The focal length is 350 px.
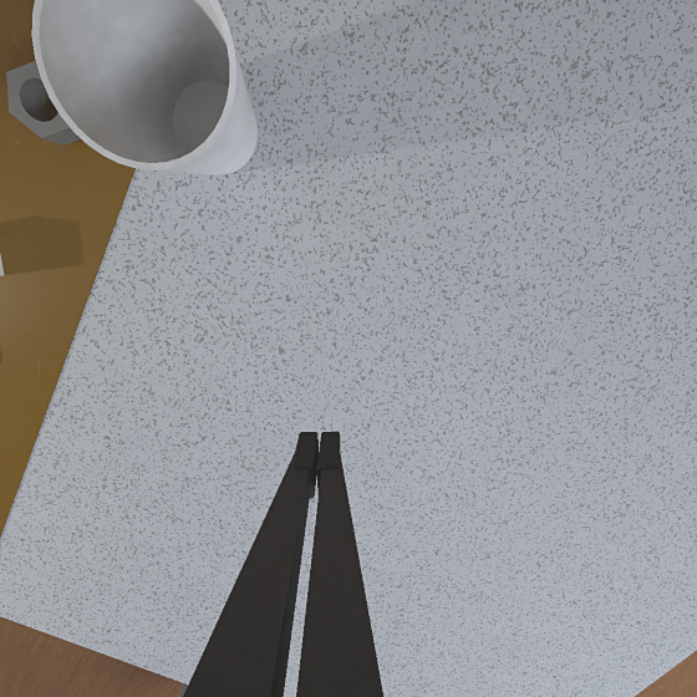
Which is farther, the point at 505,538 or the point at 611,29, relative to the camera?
the point at 505,538

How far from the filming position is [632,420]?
33.6 cm

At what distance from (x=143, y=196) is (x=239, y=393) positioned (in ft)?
0.570

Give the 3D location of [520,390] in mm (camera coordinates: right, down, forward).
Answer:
(159, 38, 323)

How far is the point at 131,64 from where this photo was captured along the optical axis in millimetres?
197

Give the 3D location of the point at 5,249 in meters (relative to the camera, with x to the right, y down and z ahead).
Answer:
(-0.266, -0.077, 0.272)

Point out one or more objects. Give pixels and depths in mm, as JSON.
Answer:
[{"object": "nut", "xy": [32, 105], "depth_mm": 235}, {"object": "cup", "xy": [147, 81], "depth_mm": 213}]

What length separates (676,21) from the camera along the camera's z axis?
0.240m

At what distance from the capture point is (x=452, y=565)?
1.269 ft

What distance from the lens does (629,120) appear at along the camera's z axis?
0.258 meters

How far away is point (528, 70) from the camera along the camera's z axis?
247mm

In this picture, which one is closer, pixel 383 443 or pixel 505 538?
pixel 383 443

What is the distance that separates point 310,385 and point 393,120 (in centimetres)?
21.8

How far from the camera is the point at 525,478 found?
0.354 m

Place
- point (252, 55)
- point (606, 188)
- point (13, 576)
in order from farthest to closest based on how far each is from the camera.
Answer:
point (13, 576) > point (606, 188) > point (252, 55)

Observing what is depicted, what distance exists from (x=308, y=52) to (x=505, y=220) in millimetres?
187

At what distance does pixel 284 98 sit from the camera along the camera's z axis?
248mm

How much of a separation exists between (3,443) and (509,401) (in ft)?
1.544
